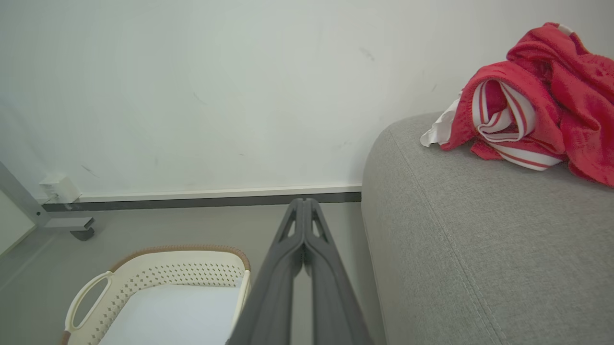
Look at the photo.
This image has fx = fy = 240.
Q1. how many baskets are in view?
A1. one

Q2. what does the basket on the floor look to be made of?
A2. plastic

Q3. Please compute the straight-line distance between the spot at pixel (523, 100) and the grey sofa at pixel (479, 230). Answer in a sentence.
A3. I'd say 0.144 meters.

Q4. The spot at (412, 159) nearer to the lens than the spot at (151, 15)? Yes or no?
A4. Yes

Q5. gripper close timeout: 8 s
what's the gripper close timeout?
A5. 8 s

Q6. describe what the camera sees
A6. A closed gripper points toward a white wall, with a basket on the floor at lower left and crumpled red and white fabric on a grey upholstered seat at right.

